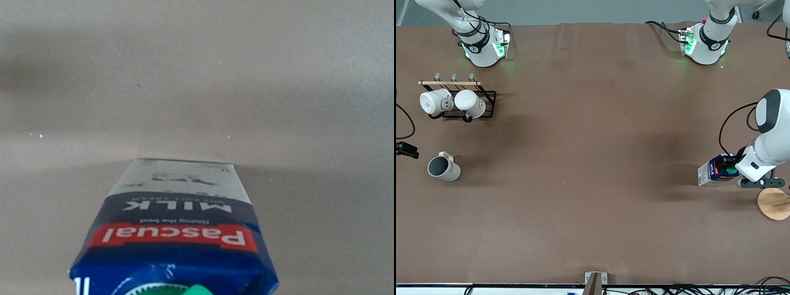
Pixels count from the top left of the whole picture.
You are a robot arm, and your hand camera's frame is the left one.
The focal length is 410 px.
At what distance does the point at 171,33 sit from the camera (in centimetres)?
28.4

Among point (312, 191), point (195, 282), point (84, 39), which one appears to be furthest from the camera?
point (312, 191)

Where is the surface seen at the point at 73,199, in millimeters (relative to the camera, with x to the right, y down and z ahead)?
(-91, 39, 299)

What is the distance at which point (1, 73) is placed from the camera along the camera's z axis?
0.931 feet

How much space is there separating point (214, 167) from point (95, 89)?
10.0cm

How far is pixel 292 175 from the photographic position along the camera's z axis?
302mm

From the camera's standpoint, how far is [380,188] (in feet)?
1.002

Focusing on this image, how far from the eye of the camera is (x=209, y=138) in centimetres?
29.5

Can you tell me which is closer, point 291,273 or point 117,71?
point 117,71

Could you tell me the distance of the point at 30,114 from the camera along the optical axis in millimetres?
288

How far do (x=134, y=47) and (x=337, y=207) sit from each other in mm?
186

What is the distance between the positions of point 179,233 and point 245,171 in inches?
6.78

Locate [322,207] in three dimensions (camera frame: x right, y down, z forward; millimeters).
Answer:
(93, 45, 306)

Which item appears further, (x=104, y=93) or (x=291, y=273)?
(x=291, y=273)

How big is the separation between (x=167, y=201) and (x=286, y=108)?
15.0cm

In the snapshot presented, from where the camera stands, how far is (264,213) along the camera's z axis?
305 millimetres

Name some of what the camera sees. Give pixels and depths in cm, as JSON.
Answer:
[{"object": "carton", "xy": [173, 242], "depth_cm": 12.5}]

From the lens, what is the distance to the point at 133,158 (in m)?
0.294
